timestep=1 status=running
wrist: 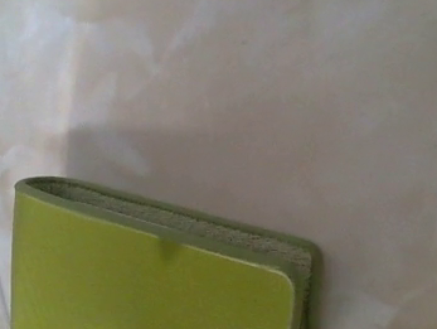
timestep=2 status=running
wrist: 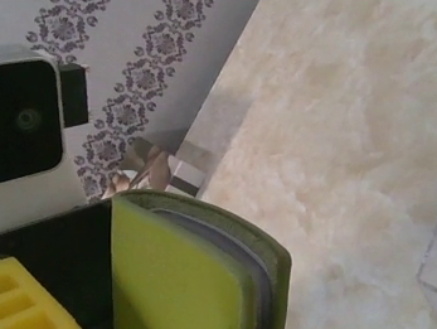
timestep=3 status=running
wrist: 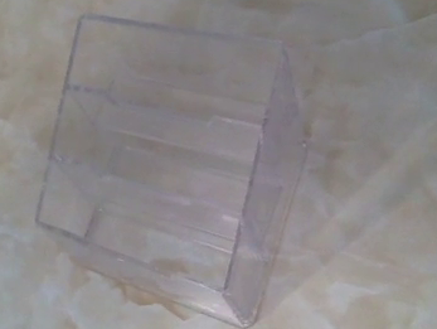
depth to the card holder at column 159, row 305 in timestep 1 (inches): 3.8
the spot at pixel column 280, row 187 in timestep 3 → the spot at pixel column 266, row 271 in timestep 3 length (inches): 1.6
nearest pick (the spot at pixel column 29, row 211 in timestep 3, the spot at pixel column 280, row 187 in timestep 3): spot at pixel column 280, row 187 in timestep 3
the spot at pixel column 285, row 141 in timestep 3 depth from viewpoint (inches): 9.0
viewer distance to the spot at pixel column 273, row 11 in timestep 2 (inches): 26.4
